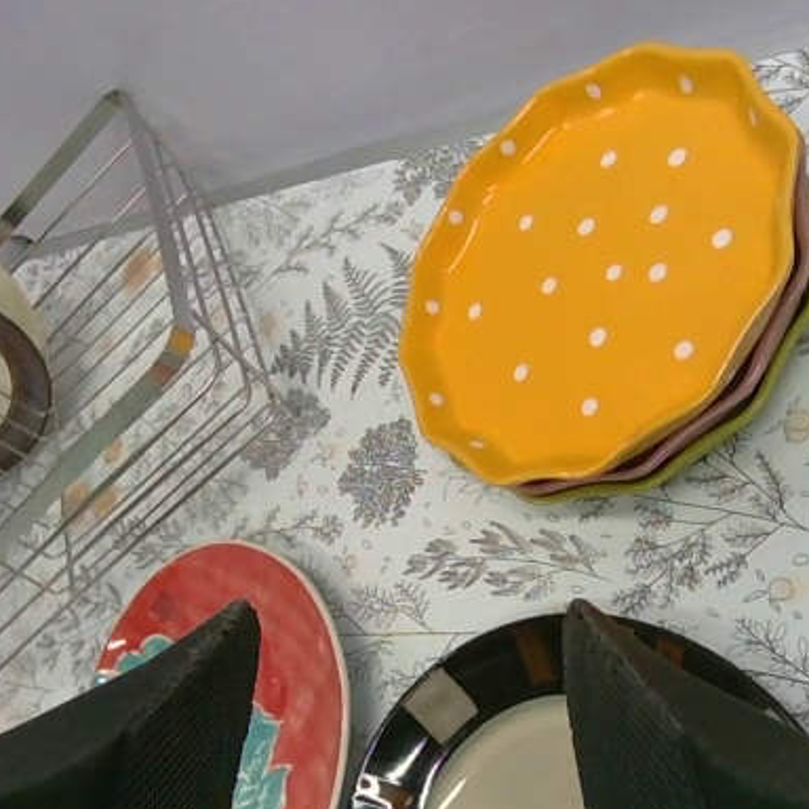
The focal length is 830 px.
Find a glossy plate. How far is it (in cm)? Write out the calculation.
Position in the image: (605, 260)
Edges: (430, 440), (769, 101)
Size in the image = sqrt((769 - 430)^2 + (440 - 101)^2) = 479 px
True size ≈ 18.9 cm
Depth = focal length * true size / size in the image = 830 * 18.9 / 479 = 32.7 cm
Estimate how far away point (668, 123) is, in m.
0.345
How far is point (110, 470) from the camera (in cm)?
62.2
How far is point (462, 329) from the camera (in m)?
0.406
